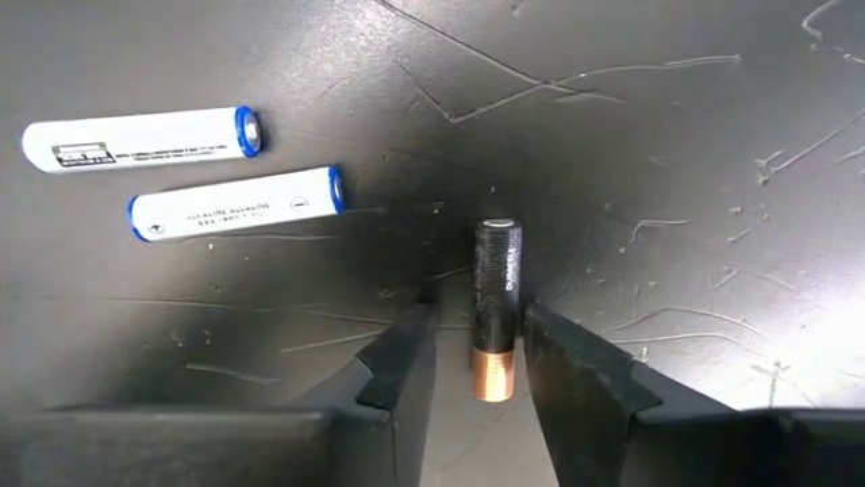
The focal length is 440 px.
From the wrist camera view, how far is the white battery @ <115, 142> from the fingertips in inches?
3.5 in.
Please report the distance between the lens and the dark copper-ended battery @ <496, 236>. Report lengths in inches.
4.0 in.
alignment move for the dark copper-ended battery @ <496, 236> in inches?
Right: 0.1 in, up: 0.9 in.
